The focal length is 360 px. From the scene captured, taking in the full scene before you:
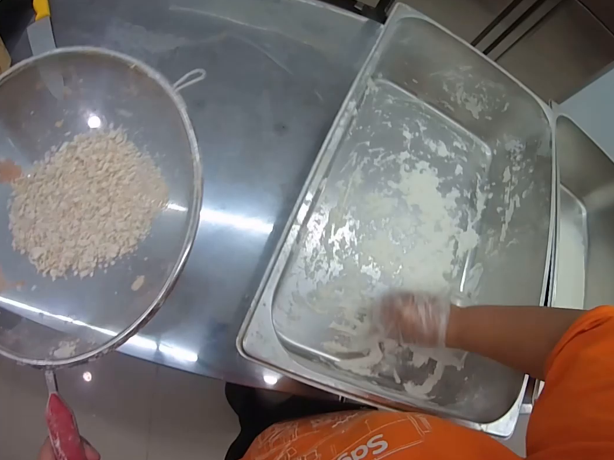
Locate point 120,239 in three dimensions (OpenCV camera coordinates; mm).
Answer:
(-140, 5, 242)

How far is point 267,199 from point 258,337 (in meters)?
0.236

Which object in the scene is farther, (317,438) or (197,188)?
(317,438)

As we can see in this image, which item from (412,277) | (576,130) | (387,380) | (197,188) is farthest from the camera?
(576,130)

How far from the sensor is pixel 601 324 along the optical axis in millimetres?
220

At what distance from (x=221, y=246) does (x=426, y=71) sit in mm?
437

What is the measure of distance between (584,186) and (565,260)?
171mm

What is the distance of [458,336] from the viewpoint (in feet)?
1.176

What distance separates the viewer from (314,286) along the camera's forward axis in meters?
0.457

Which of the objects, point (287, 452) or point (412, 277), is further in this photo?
point (412, 277)

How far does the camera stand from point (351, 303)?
46.3 centimetres

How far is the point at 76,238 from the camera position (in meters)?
0.233

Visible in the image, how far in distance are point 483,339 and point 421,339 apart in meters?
0.074

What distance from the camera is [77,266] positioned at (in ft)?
0.759

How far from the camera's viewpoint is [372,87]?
22.46 inches

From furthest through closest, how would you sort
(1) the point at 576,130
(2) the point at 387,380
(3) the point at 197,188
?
(1) the point at 576,130
(2) the point at 387,380
(3) the point at 197,188

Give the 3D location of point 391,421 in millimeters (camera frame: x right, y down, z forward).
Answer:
(65, 149, 246)

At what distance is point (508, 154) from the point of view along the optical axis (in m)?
0.555

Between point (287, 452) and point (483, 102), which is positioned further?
point (483, 102)

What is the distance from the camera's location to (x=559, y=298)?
0.624 meters

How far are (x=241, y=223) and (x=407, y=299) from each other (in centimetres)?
22.6

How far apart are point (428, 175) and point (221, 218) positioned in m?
0.331

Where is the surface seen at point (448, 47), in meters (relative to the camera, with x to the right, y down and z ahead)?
(0.219, -0.297, 0.486)
